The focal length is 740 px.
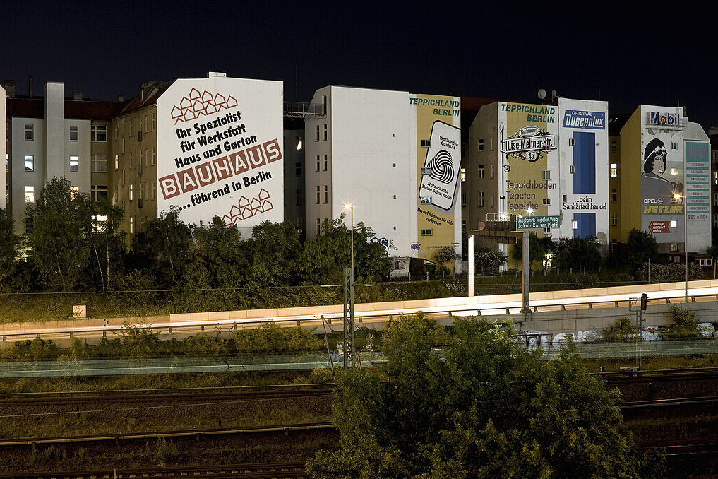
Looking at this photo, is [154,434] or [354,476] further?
[154,434]

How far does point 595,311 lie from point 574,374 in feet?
85.8

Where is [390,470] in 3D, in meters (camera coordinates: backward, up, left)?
(-11.59, -3.64, -0.49)

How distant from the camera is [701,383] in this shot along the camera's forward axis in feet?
81.1

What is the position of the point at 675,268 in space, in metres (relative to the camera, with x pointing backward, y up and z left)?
(-57.95, -2.25, -24.90)

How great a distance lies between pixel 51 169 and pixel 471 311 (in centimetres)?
3324

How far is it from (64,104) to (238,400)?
41.2 meters

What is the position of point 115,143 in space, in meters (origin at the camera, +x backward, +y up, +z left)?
(-54.60, 7.13, 18.04)

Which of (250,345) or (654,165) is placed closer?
(250,345)

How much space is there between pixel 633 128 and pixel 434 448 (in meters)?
59.1

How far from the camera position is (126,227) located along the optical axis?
172 feet

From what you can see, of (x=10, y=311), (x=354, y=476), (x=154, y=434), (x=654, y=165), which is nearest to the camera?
(x=354, y=476)

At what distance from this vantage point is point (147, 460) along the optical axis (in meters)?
17.2

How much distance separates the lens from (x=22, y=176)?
2070 inches

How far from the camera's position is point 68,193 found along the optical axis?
145 feet

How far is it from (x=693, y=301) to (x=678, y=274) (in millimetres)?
19929

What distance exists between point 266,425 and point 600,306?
23.7 meters

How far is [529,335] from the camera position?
34992 mm

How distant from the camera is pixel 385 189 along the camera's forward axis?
53.5 metres

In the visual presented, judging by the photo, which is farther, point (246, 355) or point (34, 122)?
point (34, 122)

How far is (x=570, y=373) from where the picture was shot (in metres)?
12.0

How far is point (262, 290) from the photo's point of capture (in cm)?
4197

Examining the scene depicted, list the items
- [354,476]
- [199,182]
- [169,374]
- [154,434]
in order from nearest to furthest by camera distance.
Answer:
[354,476]
[154,434]
[169,374]
[199,182]
